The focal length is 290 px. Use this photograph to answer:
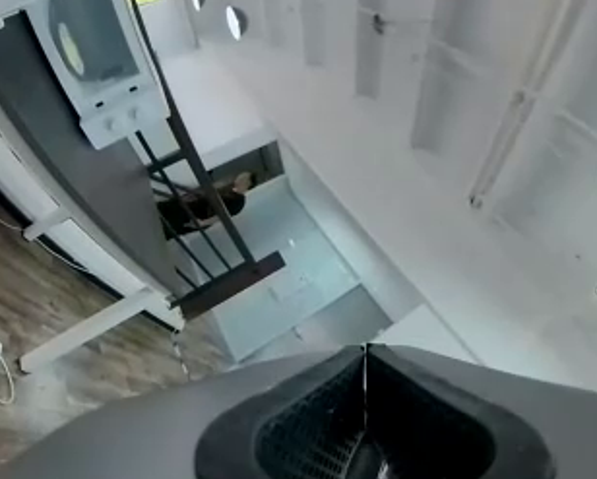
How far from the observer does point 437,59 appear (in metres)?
2.64

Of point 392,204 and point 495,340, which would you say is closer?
point 495,340

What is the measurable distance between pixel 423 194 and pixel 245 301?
3420 mm

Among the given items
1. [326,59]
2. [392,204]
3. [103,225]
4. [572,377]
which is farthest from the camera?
[326,59]

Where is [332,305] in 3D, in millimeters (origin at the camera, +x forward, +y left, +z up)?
(5028, -557, -1136)

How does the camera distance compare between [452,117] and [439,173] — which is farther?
[439,173]

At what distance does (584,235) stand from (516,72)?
1697 millimetres

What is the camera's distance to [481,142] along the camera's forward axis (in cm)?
271.3

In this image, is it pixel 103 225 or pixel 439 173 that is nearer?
pixel 103 225

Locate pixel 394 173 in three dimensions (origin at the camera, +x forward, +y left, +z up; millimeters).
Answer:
(3735, -1275, 883)

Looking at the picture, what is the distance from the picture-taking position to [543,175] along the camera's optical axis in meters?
2.13

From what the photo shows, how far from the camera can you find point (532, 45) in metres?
1.51

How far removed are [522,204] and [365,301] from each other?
302.7 centimetres

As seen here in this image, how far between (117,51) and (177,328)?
273.6cm

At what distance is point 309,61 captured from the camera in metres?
4.84

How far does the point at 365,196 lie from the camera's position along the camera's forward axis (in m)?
3.67

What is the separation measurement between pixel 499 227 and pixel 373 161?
190.1 centimetres

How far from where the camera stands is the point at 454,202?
3.33 m

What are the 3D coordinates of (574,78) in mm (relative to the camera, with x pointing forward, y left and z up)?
(1400, -2054, 1204)

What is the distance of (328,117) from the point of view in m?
4.39

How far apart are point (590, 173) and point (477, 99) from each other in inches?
54.17

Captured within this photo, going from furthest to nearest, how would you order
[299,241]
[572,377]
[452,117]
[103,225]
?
1. [299,241]
2. [452,117]
3. [572,377]
4. [103,225]

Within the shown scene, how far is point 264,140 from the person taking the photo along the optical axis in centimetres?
508.2
